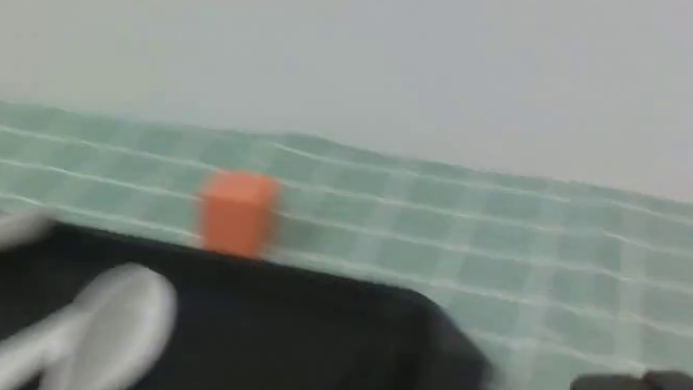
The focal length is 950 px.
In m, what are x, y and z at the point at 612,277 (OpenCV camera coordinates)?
(0.140, 0.044, 0.522)

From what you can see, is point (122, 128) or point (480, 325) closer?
point (480, 325)

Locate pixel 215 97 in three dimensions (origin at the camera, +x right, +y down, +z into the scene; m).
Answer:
(-0.089, -0.066, 0.644)

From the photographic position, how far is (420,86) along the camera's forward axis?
0.613 metres

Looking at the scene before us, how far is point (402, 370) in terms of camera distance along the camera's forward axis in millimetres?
419

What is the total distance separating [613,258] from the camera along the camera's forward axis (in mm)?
539

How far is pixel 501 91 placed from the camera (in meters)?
0.604

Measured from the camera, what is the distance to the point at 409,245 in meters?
0.539

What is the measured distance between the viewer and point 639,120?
59.7 cm

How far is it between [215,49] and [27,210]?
0.166 meters

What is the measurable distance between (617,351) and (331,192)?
19.9cm

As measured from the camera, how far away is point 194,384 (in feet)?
1.366

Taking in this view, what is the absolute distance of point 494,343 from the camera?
18.35 inches

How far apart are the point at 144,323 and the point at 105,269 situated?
0.190 ft

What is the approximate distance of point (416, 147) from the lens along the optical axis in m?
0.633

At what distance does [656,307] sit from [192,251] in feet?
0.778

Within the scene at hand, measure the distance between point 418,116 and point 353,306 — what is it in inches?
7.49

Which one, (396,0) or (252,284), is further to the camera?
(396,0)

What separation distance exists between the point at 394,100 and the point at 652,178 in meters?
0.165

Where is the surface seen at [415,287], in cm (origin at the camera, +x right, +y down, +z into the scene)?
(3.6, 4.8, 50.3)

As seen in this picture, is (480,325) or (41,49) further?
(41,49)
